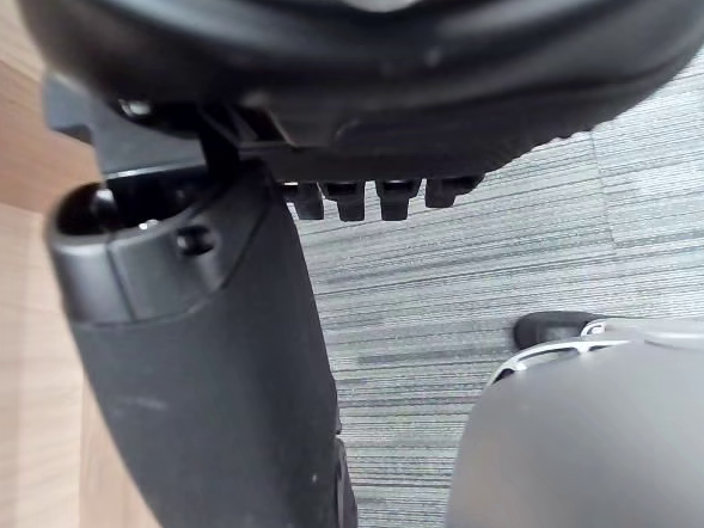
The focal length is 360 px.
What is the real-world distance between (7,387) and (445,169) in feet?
2.552

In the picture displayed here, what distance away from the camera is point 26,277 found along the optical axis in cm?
61.2

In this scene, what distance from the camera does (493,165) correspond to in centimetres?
7.7

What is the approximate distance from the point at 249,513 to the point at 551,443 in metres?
0.102

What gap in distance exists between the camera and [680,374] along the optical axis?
159mm

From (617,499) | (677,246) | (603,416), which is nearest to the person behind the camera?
(617,499)

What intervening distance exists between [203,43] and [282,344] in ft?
0.146

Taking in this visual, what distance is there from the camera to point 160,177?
50 millimetres

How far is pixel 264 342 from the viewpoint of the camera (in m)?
0.057

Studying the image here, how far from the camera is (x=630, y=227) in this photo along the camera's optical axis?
1.623 ft

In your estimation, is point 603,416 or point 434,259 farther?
point 434,259

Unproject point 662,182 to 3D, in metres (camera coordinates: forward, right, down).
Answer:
(0.489, 0.431, -0.114)

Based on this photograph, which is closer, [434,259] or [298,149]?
[298,149]

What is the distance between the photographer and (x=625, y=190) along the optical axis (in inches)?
19.81

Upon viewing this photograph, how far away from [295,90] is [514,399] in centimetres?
14.5

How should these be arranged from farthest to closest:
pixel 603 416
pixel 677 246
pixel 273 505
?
pixel 677 246
pixel 603 416
pixel 273 505

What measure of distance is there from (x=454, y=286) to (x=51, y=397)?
2.356ft

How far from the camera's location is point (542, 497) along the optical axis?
0.402ft

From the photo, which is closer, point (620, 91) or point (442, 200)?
point (620, 91)

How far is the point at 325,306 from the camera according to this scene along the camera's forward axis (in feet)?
2.050

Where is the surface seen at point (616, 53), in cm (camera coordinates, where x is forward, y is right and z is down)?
(4.4, 3.3, -2.7)

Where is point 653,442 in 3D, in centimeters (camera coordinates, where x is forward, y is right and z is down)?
(12.4, 10.5, 6.2)

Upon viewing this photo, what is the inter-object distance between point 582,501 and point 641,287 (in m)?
0.484
